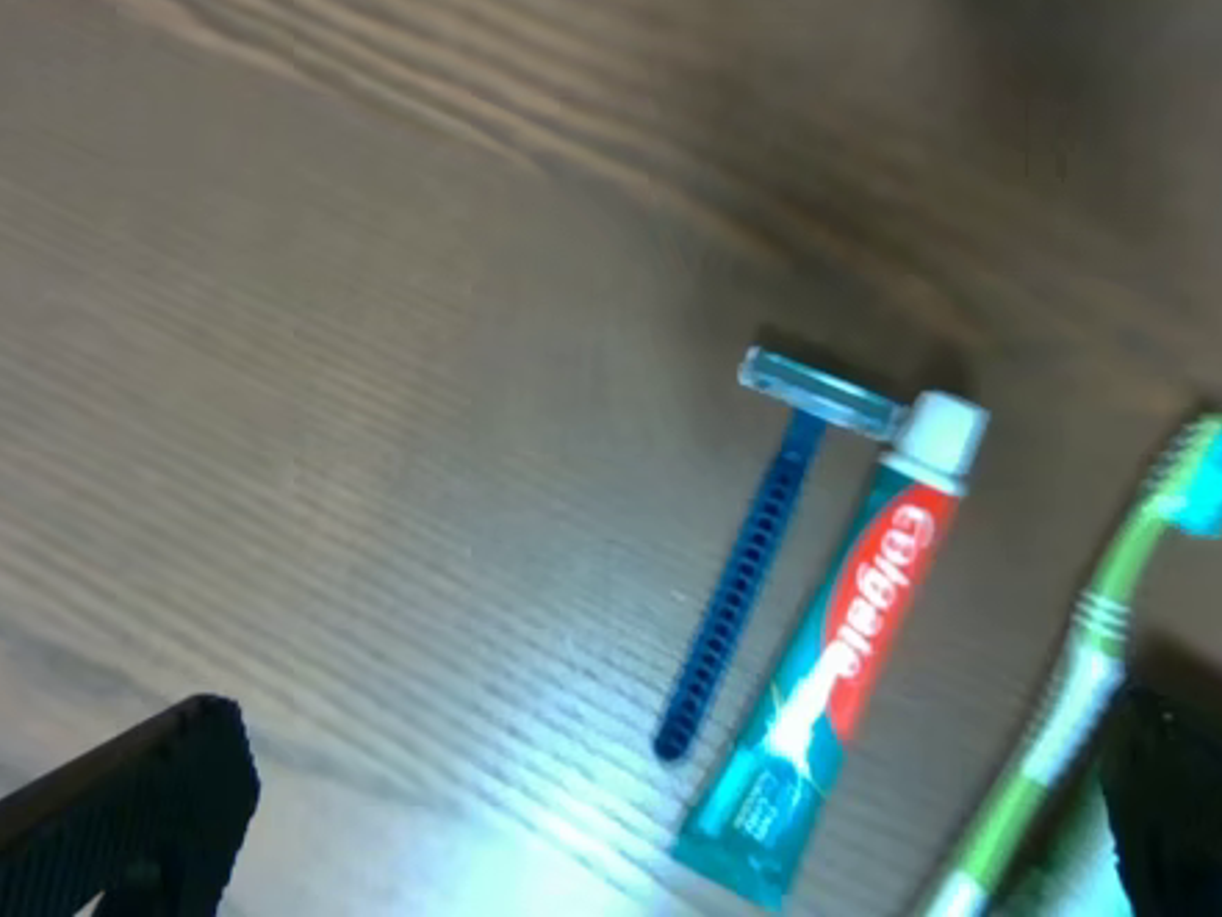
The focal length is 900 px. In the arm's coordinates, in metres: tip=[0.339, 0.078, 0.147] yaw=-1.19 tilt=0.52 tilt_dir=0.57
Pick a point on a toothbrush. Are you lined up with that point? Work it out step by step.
Toothbrush: pixel (1217, 458)
Going straight down, the gripper lands at: (709, 575)
Offset right in the picture ~ 0.131 m
Offset up in the picture ~ 0.034 m
Picture right, in the arm's axes = (cos(yaw), sin(yaw)) = (cos(-1.19), sin(-1.19)) = (0.372, -0.928)
Picture up, in the arm's axes = (-sin(yaw), cos(yaw)) = (0.928, 0.372)
Move = offset right * picture right + offset up * picture up = 0.131 * (0.372, -0.928) + 0.034 * (0.928, 0.372) = (0.080, -0.109) m
New position = tip + move = (0.339, 0.078) + (0.080, -0.109) = (0.419, -0.031) m
Distance to move = sqrt(0.080**2 + (-0.109)**2) = 0.135 m
Lined up (within 0.02 m)? 0.135 >= 0.02, so no
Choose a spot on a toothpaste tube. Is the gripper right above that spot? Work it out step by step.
Toothpaste tube: pixel (749, 821)
Going straight down, the gripper lands at: (709, 575)
Offset right in the picture ~ 0.011 m
Offset up in the picture ~ -0.065 m
Picture right, in the arm's axes = (cos(yaw), sin(yaw)) = (cos(-1.19), sin(-1.19)) = (0.372, -0.928)
Picture up, in the arm's axes = (-sin(yaw), cos(yaw)) = (0.928, 0.372)
Move = offset right * picture right + offset up * picture up = 0.011 * (0.372, -0.928) + (-0.065) * (0.928, 0.372) = (-0.056, -0.034) m
New position = tip + move = (0.339, 0.078) + (-0.056, -0.034) = (0.283, 0.044) m
Distance to move = sqrt((-0.056)**2 + (-0.034)**2) = 0.066 m
Lined up (within 0.02 m)? 0.066 >= 0.02, so no
